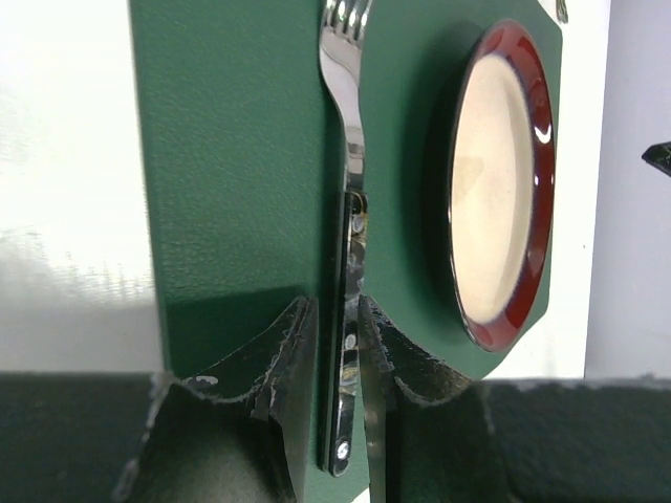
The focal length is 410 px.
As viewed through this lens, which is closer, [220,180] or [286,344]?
[286,344]

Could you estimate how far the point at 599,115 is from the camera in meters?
0.644

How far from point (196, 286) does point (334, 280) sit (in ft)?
0.192

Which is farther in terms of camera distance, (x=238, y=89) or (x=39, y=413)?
(x=238, y=89)

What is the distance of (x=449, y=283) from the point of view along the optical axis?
205mm

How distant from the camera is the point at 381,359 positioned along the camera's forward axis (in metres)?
0.087

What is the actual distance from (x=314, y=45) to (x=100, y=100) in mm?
79

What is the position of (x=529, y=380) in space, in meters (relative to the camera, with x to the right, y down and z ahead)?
(0.016, 0.010, 0.033)

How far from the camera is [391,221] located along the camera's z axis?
19.2 cm

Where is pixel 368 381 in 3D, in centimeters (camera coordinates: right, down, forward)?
(0.9, 3.3, 10.9)

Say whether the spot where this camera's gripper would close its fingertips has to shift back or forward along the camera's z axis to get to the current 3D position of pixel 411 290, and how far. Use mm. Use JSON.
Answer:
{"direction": "forward", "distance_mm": 63}

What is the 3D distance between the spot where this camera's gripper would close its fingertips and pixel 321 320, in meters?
0.014

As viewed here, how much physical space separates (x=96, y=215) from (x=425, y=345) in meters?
0.180

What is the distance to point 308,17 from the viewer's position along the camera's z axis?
14.3 cm

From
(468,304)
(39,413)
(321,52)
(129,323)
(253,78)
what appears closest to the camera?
(39,413)

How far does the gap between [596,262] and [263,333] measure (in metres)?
0.795

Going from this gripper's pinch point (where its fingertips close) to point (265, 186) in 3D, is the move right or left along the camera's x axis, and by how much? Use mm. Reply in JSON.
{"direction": "left", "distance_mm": 23}

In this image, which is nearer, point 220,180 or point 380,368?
point 380,368

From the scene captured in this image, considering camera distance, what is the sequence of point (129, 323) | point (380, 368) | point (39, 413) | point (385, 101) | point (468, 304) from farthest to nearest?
point (468, 304) → point (385, 101) → point (129, 323) → point (380, 368) → point (39, 413)

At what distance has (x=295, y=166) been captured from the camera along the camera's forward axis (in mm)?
143

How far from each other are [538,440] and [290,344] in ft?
0.235

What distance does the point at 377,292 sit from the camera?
188mm

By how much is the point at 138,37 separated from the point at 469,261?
206 millimetres

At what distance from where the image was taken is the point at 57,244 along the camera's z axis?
0.295 feet

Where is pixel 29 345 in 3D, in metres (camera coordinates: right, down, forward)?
(-0.066, 0.019, 0.088)

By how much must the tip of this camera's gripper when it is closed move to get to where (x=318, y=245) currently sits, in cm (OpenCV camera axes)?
(-0.7, -2.2, 0.6)

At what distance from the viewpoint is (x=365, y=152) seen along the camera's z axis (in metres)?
0.173
